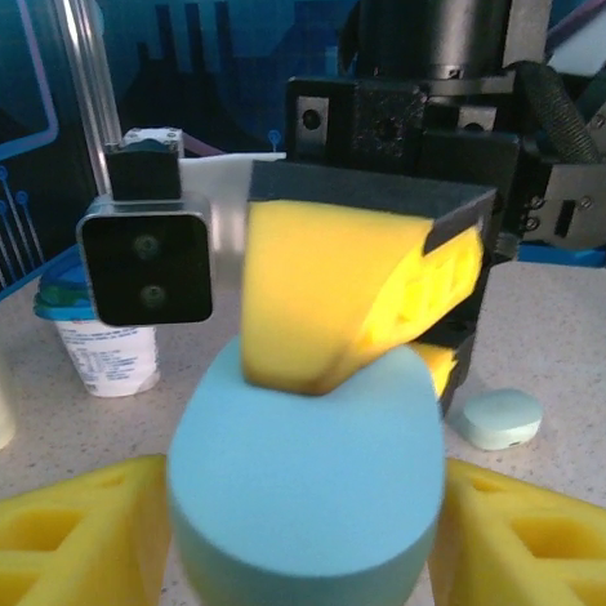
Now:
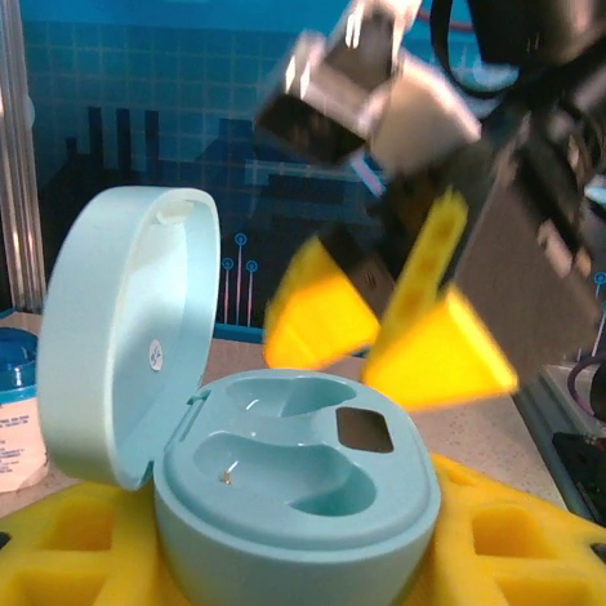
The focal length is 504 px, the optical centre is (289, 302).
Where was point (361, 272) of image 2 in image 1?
hidden
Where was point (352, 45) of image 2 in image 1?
out of view
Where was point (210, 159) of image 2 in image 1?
[287, 50]
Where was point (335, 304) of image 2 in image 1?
hidden
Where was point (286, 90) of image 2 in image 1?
moved
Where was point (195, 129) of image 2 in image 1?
[269, 17]
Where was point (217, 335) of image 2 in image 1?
hidden
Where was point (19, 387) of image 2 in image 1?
hidden
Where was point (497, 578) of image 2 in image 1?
on the gripper
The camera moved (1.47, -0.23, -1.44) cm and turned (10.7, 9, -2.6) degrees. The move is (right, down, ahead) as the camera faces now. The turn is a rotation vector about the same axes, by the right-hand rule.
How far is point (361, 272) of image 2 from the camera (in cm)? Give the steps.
Match in image 1: hidden, so can't triangulate
Depth by eye ≈ 23.6 cm
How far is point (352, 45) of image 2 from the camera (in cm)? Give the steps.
Match in image 1: out of view, so can't triangulate
Depth by eye ≈ 16.9 cm
